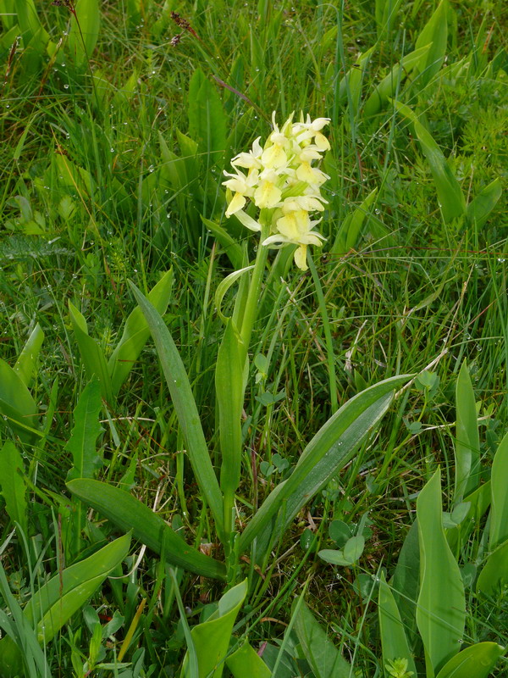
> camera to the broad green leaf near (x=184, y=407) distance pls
418 mm
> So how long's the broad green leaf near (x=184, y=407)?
105 mm
